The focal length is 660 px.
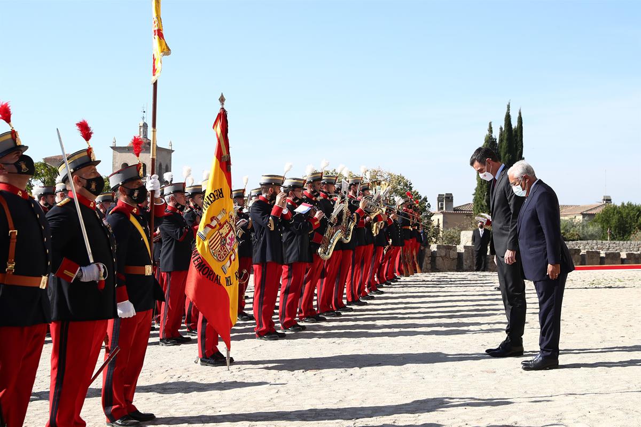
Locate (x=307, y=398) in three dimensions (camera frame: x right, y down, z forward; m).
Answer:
(-0.11, 1.62, 5.81)

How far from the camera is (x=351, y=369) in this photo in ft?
23.3

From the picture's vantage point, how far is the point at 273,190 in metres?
9.68

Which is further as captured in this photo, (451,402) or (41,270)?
(451,402)

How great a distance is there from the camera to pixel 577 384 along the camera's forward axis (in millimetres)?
6105

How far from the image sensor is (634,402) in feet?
17.5

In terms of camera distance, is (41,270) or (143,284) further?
(143,284)

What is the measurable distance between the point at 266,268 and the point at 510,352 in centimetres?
344

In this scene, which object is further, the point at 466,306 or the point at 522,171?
the point at 466,306

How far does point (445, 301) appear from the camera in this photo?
14.4 metres

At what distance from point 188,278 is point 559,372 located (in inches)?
155

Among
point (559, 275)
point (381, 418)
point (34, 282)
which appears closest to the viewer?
point (34, 282)

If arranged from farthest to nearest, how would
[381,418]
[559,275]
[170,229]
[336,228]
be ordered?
1. [336,228]
2. [170,229]
3. [559,275]
4. [381,418]

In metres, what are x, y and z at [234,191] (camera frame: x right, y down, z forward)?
(-1.71, -0.43, 13.21)

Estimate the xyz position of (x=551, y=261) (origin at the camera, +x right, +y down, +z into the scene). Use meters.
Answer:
(2.42, 0.50, 6.97)

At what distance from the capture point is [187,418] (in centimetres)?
524

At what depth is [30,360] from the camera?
423 cm

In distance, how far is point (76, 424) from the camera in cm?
456

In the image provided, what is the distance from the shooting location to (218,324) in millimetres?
6965

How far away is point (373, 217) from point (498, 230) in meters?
7.01

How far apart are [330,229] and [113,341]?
22.3 ft

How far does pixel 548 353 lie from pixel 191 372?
378 cm

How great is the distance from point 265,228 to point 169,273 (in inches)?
62.6
